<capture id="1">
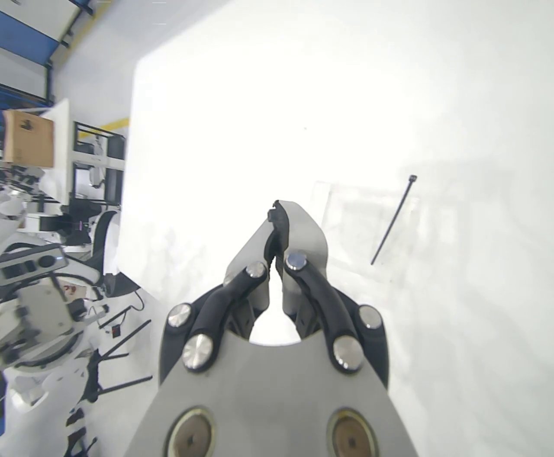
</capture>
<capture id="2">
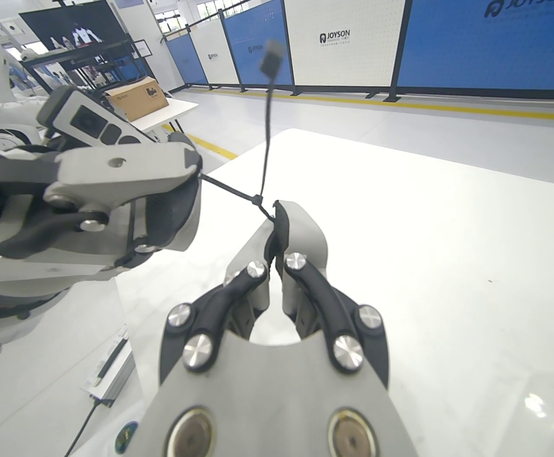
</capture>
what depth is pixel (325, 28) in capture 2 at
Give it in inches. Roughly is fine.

83 inches

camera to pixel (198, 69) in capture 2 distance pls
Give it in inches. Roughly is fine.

150 inches

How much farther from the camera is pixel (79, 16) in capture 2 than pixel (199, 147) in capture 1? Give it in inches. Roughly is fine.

85 inches

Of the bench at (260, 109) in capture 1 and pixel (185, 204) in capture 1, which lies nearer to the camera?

The bench at (260, 109) in capture 1

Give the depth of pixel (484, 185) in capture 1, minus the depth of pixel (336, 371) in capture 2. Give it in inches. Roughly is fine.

4 inches

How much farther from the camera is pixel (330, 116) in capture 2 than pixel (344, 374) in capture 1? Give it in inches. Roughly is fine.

80 inches

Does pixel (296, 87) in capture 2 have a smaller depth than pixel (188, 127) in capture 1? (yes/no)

No

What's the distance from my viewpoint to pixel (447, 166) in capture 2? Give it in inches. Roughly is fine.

14 inches

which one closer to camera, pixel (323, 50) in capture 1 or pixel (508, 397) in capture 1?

Pixel (508, 397) in capture 1

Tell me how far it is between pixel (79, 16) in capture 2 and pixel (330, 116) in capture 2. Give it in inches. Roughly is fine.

144 inches

